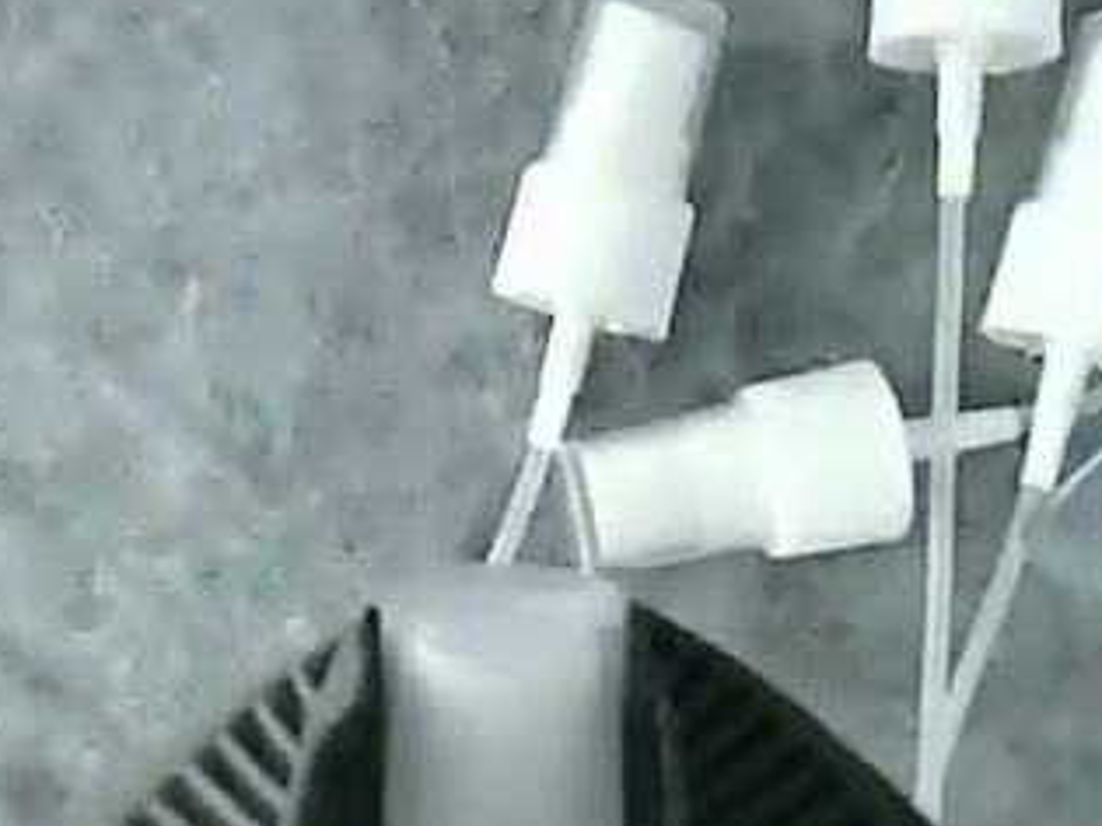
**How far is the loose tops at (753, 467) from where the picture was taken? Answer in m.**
approximately 0.182 meters

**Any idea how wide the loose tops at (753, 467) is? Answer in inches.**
approximately 0.7 inches

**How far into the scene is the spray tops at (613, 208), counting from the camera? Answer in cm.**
approximately 18.3 centimeters

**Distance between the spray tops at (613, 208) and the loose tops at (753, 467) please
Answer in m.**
approximately 0.034 meters

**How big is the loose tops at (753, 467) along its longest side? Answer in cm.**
approximately 3.8 centimeters

